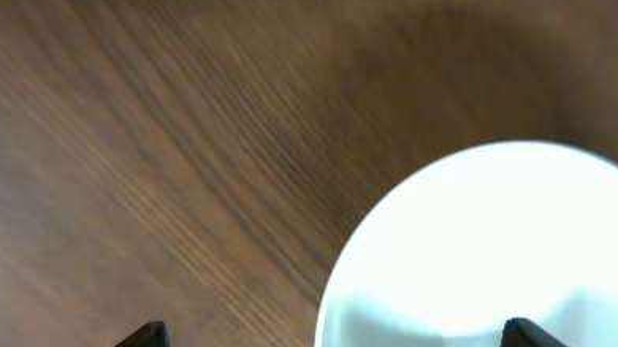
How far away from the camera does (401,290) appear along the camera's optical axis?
0.619 ft

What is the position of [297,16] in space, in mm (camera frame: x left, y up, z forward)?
(4, 58, 190)

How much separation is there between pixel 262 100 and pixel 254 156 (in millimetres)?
20

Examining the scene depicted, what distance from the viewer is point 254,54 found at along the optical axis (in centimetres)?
18.9

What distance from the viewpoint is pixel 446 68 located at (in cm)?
19.1

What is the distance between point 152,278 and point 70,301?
0.029 metres

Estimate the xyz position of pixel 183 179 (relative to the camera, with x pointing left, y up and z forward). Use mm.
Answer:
(45, -2, 187)

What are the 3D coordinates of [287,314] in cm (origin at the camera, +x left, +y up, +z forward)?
(0.7, -5.1, 18.8)

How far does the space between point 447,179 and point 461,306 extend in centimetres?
4.9

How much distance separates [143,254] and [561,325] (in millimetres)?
156

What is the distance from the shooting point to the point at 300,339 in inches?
7.40

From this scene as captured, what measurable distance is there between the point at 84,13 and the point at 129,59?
0.89 inches

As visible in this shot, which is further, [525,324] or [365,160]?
[365,160]

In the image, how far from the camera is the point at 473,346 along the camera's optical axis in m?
0.190

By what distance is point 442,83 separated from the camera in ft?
0.627

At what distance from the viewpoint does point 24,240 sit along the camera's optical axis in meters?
0.185

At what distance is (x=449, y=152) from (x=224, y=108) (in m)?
0.085

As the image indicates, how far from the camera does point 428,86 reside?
0.191 m

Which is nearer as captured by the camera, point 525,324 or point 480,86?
point 525,324

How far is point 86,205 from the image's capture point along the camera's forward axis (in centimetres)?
18.6

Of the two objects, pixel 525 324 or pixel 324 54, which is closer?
pixel 525 324
